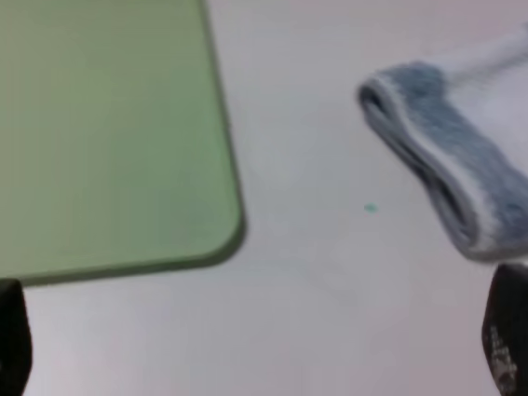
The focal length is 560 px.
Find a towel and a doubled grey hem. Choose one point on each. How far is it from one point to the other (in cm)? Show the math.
Towel: at (450, 112), depth: about 43.0 cm
Doubled grey hem: at (452, 204), depth: about 40.4 cm
Gap in the image plane: about 6.8 cm
Depth gap = 43.0 - 40.4 = 2.6 cm
Distance = sqrt(gap in the image plane^2 + depth gap^2) = sqrt(6.8^2 + 2.6^2) = 7.3 cm
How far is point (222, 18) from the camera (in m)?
0.528
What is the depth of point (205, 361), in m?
0.350
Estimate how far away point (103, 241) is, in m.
0.392
